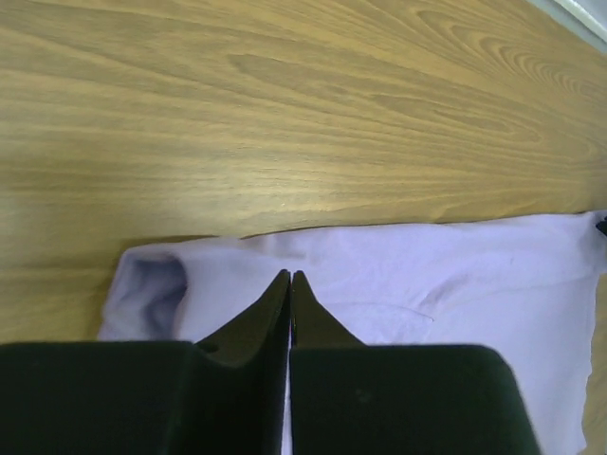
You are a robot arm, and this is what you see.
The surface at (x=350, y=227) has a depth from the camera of twenty-eight centimetres.
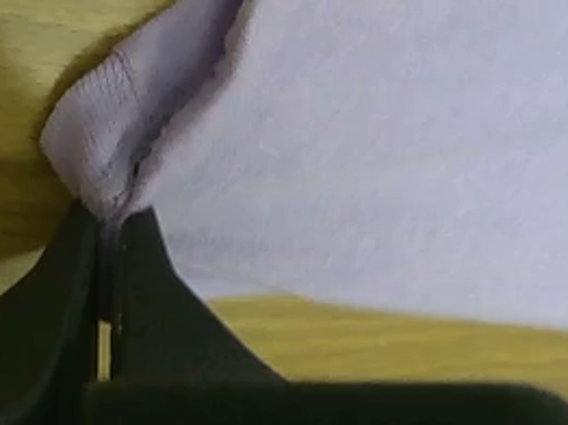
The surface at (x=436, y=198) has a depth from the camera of twenty centimetres.
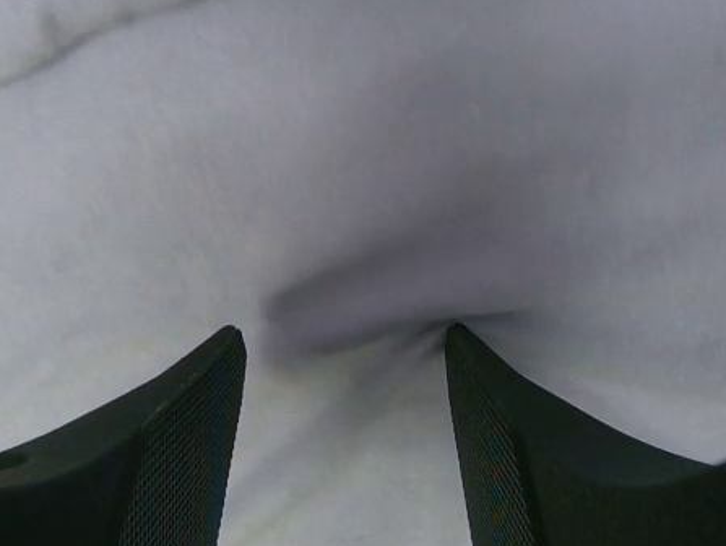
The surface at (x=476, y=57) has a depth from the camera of thirteen centimetres.
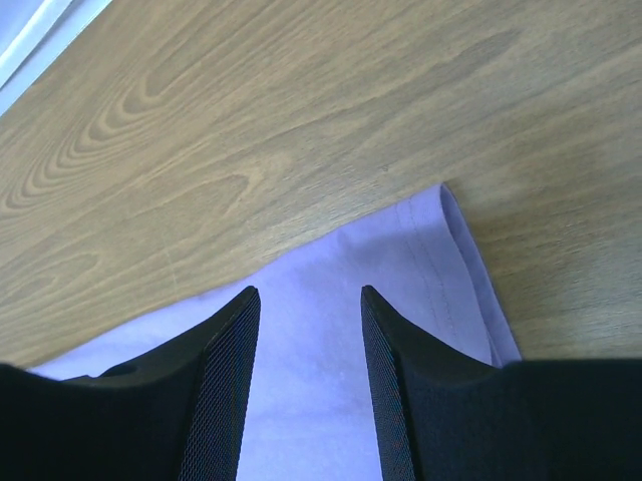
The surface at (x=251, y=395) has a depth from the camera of twenty-three centimetres.
